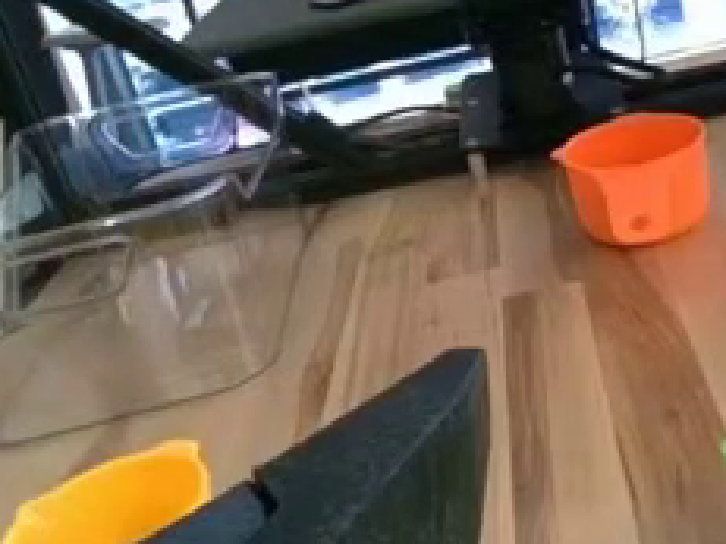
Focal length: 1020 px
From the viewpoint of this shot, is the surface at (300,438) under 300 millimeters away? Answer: nope
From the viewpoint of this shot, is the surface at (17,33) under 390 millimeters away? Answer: nope
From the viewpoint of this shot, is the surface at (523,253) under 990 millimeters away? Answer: yep
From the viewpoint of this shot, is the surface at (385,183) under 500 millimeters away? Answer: nope
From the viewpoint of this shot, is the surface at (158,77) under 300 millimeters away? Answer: nope
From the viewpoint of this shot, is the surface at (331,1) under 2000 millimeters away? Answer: yep
